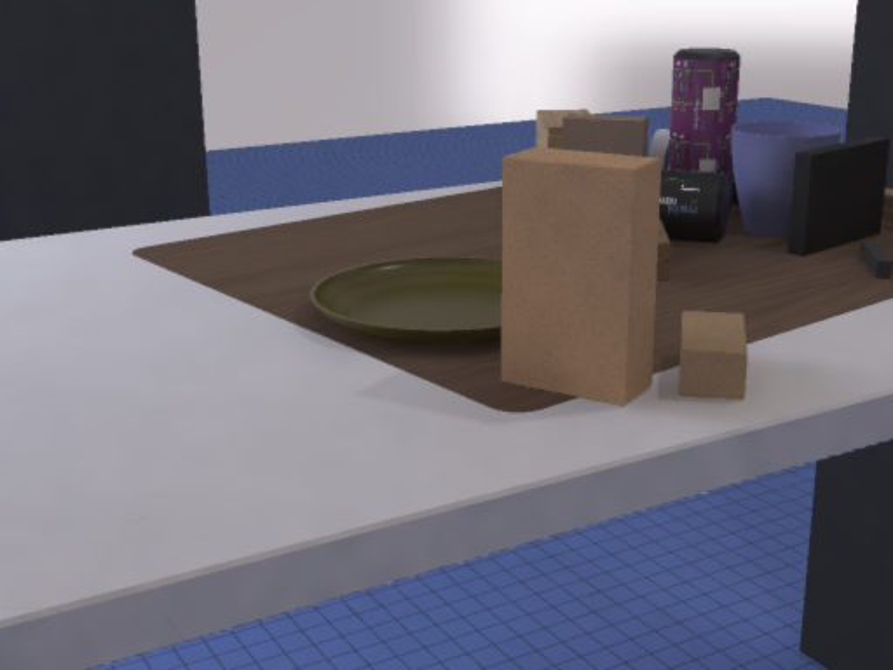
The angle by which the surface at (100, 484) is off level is 0°.
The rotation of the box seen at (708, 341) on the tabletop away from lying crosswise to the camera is 79°.
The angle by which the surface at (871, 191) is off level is 90°.
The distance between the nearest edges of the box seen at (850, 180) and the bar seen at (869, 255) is 27 mm.
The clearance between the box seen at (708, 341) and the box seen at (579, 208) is 14 mm.
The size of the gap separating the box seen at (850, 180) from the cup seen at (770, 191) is 8 mm.
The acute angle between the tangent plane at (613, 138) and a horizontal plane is 90°.
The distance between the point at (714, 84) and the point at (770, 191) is 104 mm.
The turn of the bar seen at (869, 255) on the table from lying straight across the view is 82°.
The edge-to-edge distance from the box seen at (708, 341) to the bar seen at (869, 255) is 205 mm.
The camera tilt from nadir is 72°.
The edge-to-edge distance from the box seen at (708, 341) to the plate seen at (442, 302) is 72 mm.
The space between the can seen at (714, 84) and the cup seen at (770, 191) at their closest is 13 mm.
